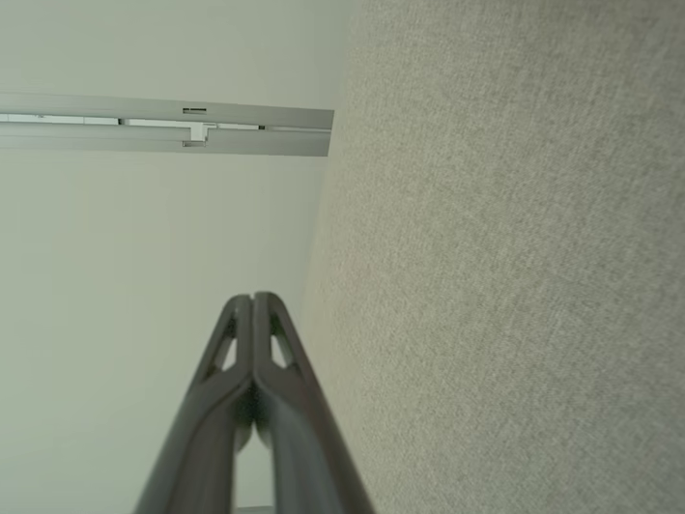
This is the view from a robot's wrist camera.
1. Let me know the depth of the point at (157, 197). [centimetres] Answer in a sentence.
From where the picture was taken, the point at (157, 197) is about 68.4 centimetres away.
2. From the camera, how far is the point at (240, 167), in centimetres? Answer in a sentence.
The point at (240, 167) has a depth from the camera of 70.7 centimetres.
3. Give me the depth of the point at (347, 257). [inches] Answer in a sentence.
From the lens, the point at (347, 257) is about 15.7 inches away.
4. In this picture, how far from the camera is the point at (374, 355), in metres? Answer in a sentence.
Relative to the camera, the point at (374, 355) sits at a depth of 0.340 metres.
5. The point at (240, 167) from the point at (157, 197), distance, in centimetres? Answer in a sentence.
The segment joining the point at (240, 167) and the point at (157, 197) has a length of 13.3 centimetres.
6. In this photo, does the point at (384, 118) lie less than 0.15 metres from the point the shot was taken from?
No
